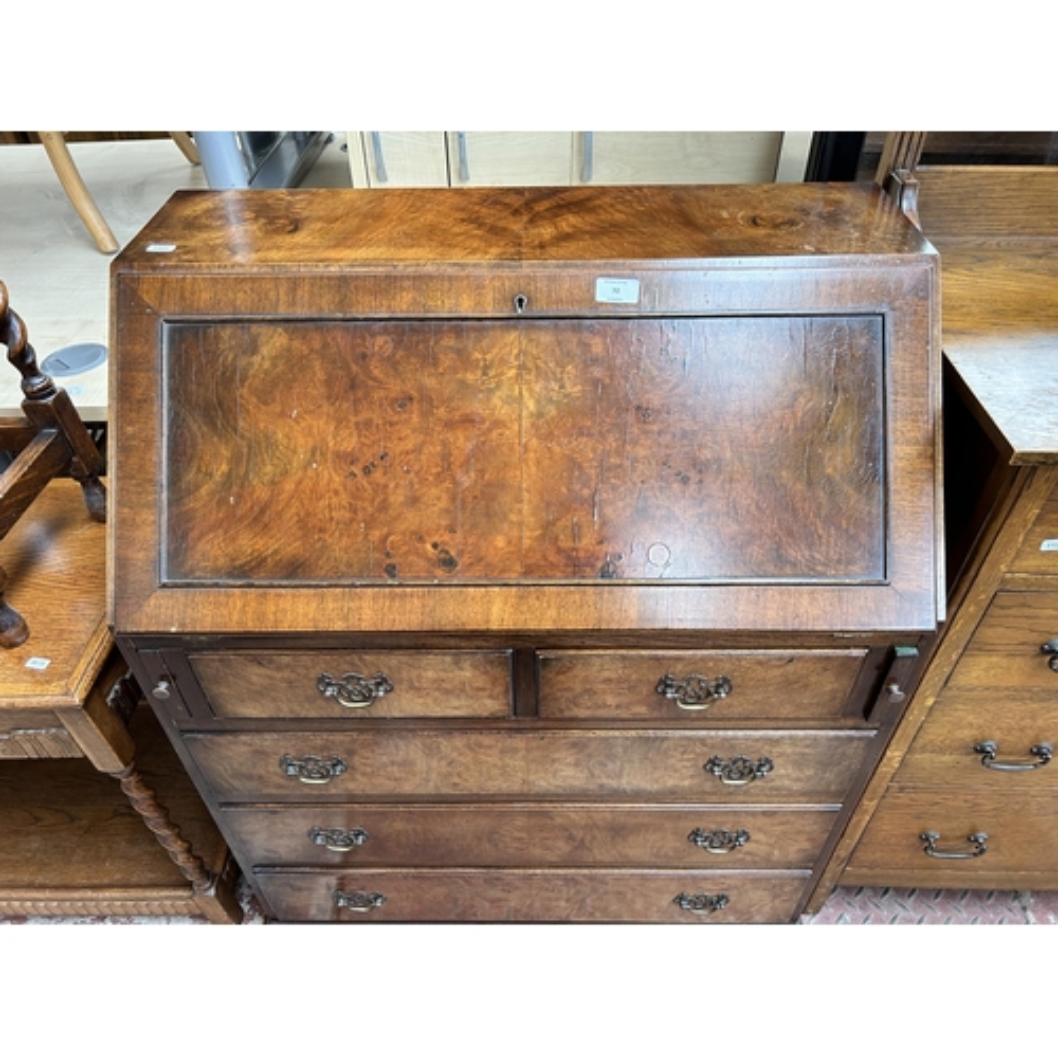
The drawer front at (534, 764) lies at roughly 1093 millimeters from the camera.
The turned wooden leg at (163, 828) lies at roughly 1212 millimeters from the camera.
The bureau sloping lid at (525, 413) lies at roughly 966 millimeters from the camera.
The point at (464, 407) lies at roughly 967 millimeters from the camera.
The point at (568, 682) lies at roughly 1011 millimeters from the camera.
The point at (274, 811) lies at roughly 1154 millimeters from the camera.
